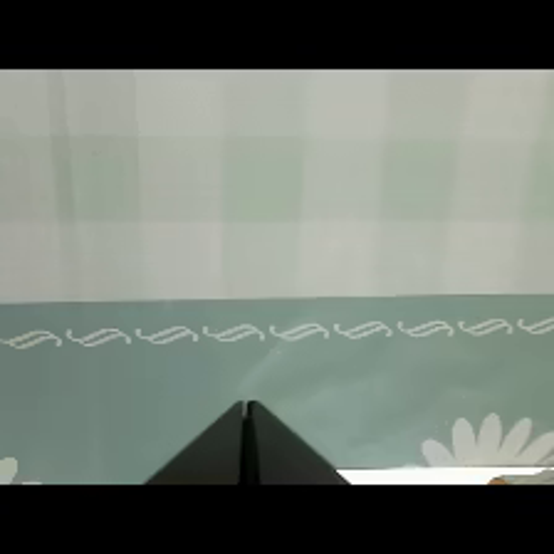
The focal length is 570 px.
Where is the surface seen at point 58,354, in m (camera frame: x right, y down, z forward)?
(-0.099, 0.026, 0.307)

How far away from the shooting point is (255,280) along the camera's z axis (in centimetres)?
30.8

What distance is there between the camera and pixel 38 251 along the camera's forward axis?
28.9 cm

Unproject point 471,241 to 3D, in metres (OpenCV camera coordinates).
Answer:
(0.128, -0.037, 0.316)

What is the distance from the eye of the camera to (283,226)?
30.1cm

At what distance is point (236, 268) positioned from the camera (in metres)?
0.305

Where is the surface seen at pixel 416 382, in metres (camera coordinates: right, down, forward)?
(0.105, 0.044, 0.338)

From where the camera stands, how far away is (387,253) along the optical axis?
31.3 centimetres

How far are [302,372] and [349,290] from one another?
0.178ft

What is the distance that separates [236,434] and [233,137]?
6.73 inches

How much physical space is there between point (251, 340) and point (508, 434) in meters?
0.178

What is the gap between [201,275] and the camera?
0.304 meters

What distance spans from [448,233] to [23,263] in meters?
0.228

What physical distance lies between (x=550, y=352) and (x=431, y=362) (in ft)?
0.245

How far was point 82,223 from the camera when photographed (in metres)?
0.288

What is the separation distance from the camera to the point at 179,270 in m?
0.302

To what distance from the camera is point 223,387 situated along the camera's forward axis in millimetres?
324

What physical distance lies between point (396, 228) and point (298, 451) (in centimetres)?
19.2
